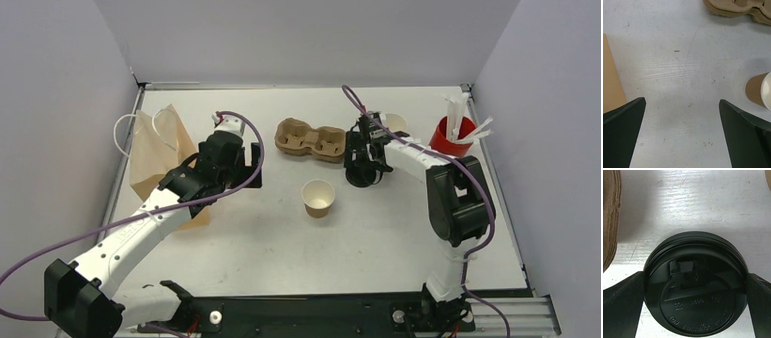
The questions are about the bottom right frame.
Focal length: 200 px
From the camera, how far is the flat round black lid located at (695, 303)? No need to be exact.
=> approximately 0.15 m
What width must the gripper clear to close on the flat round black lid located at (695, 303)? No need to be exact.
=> approximately 0.07 m
